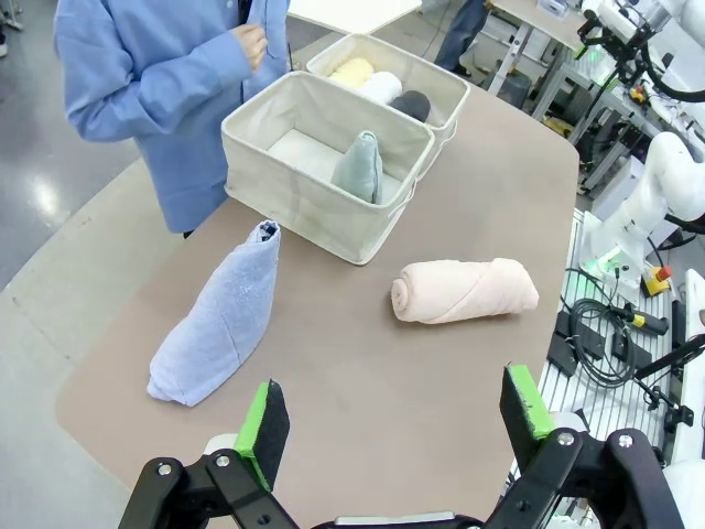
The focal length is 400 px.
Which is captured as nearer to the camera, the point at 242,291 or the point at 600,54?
the point at 242,291

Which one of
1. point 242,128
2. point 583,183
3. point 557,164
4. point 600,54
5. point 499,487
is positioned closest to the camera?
point 499,487

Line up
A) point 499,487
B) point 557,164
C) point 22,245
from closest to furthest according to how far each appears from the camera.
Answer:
point 499,487
point 557,164
point 22,245

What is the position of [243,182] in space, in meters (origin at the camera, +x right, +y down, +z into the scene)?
(-0.168, -0.136, 0.598)

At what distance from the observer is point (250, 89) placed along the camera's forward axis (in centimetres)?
67.8

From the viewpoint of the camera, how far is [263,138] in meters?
0.670

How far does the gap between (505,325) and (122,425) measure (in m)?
0.592

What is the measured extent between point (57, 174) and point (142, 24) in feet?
5.530

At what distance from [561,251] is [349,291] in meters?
0.461

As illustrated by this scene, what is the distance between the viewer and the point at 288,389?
504 mm

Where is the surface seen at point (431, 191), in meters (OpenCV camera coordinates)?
(0.153, -0.150, 0.745)

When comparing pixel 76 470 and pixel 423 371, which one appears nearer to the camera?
pixel 423 371

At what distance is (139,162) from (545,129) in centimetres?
176.3

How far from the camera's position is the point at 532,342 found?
61.7 centimetres

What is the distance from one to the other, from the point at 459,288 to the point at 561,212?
1.428 feet

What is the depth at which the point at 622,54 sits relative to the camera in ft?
1.700

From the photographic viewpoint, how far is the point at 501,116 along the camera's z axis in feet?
3.147

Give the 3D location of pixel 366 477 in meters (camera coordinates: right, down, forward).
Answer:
(0.019, 0.266, 0.464)

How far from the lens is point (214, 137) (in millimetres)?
674

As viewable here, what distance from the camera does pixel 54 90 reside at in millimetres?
1922

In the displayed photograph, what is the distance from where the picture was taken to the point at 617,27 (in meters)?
0.458

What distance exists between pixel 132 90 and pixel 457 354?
0.627 m

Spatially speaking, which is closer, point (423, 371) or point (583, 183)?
point (423, 371)
